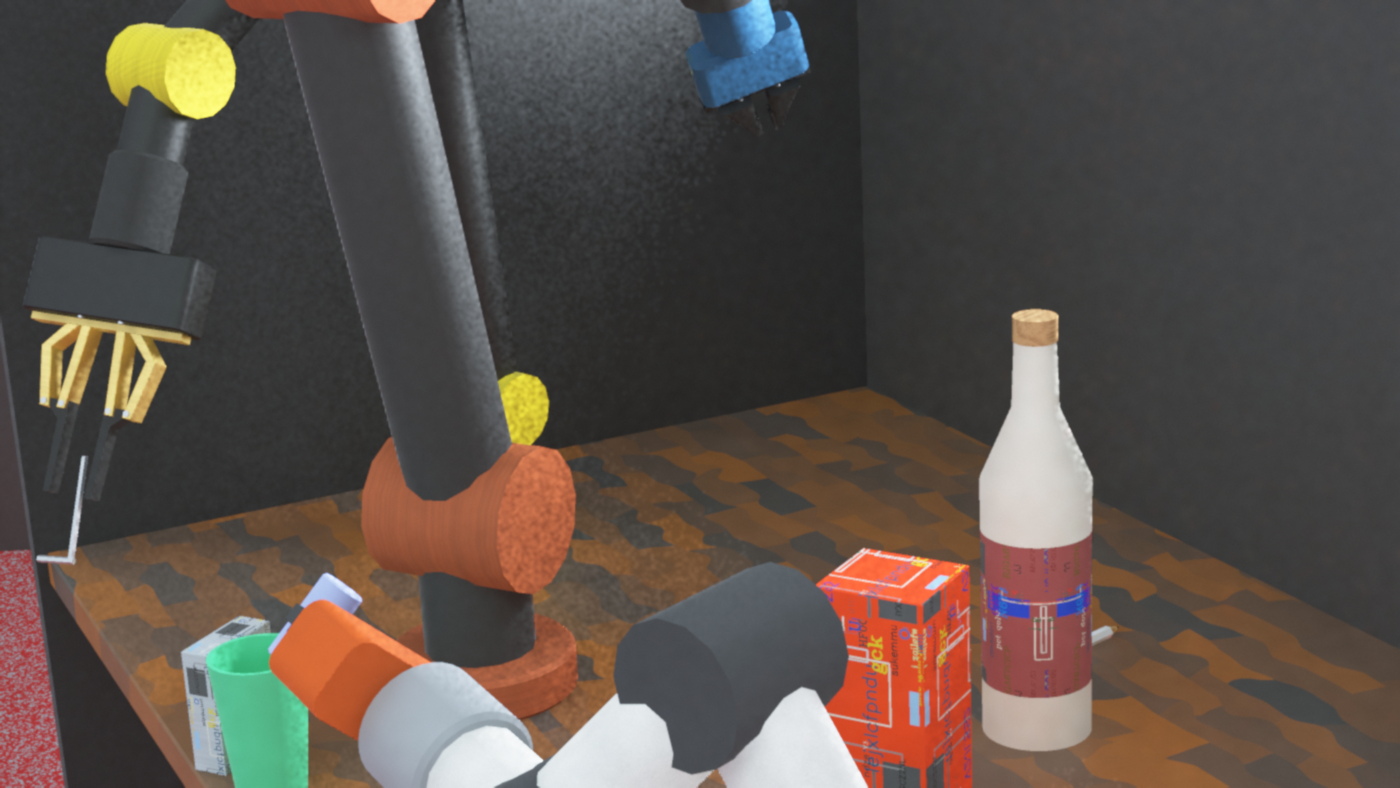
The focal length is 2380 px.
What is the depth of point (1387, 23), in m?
1.66
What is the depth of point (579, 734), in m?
1.14
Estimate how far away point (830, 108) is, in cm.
233.5
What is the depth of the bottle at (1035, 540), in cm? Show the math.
Real size ≈ 30.7 cm
Edges: (1035, 310), (1035, 750)
Apparent size = 750 - 310 = 440 px
Depth = focal length * real size / apparent size = 2380 * 30.7 / 440 = 166.1 cm
